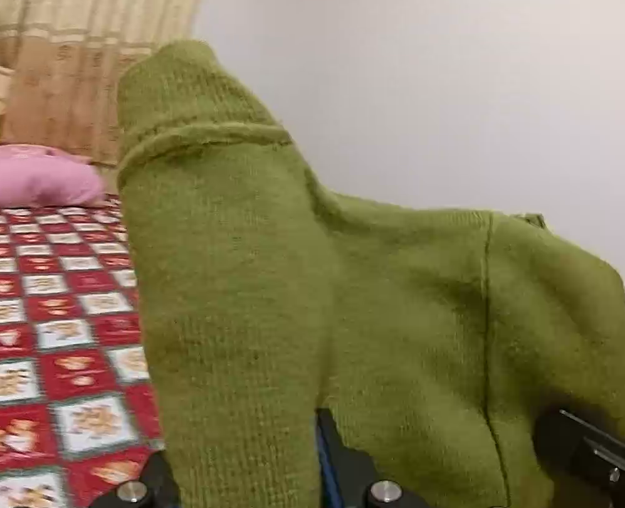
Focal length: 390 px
The point at [402, 275] further away than the point at [113, 369]? Answer in JSON.
=> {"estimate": false}
Which is further into the scene, the point at [46, 83] or the point at [219, 143]? Answer in JSON.
=> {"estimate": "point at [46, 83]"}
which is nearer, the point at [375, 66] or the point at [78, 297]
Answer in JSON.
=> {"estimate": "point at [78, 297]"}
Say the depth of the point at [422, 110]. (in m) Answer in JSON.
=> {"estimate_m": 1.400}
